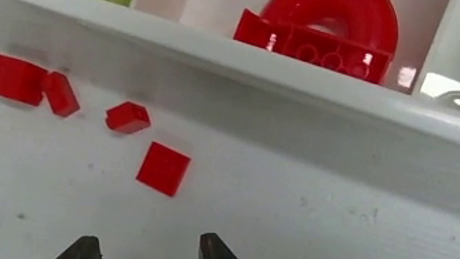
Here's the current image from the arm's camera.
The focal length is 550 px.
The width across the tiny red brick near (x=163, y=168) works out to 0.6 inches.
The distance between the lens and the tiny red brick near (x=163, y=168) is 8.0 inches.
